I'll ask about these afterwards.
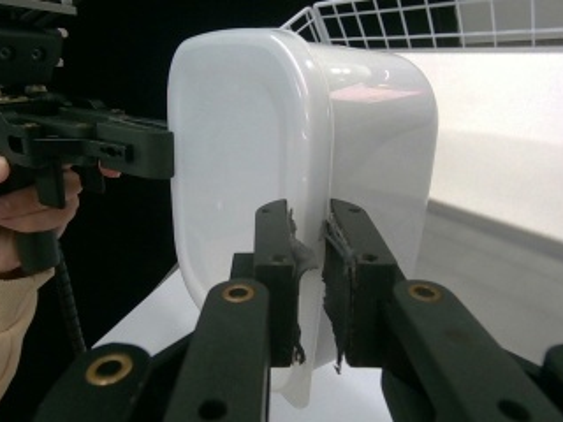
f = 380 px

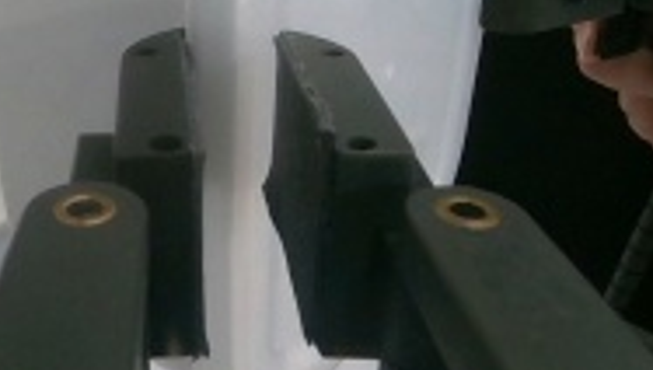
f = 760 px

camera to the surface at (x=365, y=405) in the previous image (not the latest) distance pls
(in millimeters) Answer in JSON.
{"result_mm": 350}
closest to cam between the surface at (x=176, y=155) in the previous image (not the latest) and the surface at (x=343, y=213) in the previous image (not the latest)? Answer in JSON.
{"result": "surface at (x=343, y=213) in the previous image (not the latest)"}
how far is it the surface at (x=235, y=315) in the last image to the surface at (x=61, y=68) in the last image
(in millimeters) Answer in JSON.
{"result_mm": 65}
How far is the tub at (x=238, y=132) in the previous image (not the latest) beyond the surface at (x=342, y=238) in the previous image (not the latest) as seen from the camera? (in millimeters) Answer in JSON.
{"result_mm": 60}
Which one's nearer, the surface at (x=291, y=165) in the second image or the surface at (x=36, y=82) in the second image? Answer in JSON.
{"result": "surface at (x=291, y=165) in the second image"}
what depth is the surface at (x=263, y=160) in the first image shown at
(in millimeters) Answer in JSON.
{"result_mm": 138}
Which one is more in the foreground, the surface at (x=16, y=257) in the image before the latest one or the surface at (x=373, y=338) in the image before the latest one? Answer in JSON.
{"result": "surface at (x=373, y=338) in the image before the latest one"}
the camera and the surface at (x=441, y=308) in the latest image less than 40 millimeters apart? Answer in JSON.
{"result": false}
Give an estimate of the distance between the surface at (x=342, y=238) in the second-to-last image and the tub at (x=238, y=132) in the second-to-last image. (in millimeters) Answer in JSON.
{"result_mm": 77}
